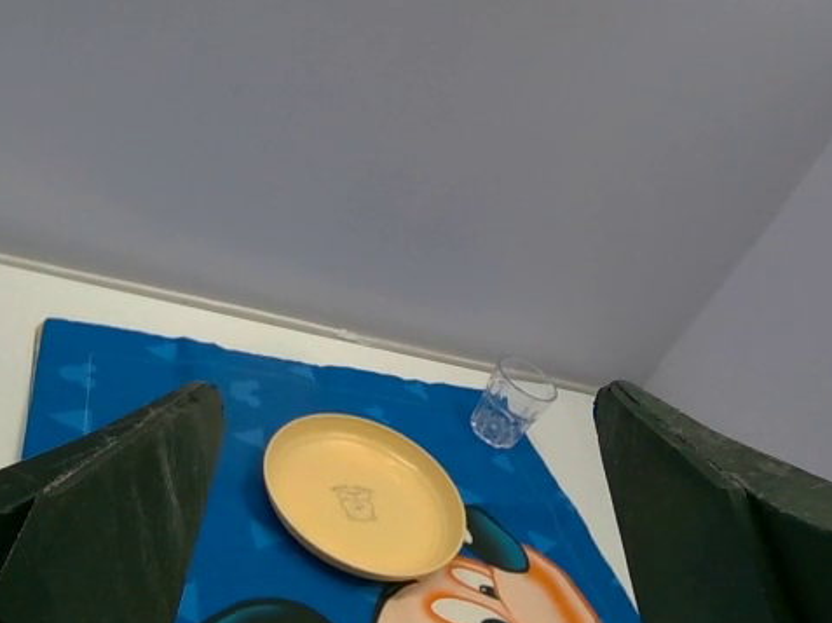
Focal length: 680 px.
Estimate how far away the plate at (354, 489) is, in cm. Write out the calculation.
True size ≈ 19.7 cm
Opposite edges: (267, 449), (460, 545)
Size in the image = sqrt((460 - 267)^2 + (545 - 449)^2) = 216 px
Distance from the camera = focal length * true size / size in the image = 680 * 19.7 / 216 = 62.0 cm
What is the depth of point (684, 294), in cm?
108.0
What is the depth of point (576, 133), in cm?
84.6
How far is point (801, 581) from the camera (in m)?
0.069
